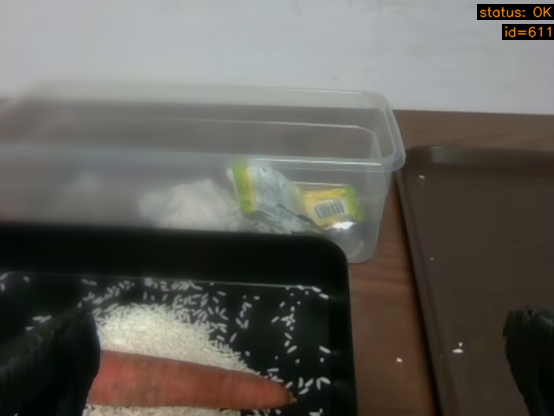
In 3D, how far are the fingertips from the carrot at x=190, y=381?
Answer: 17.0 centimetres
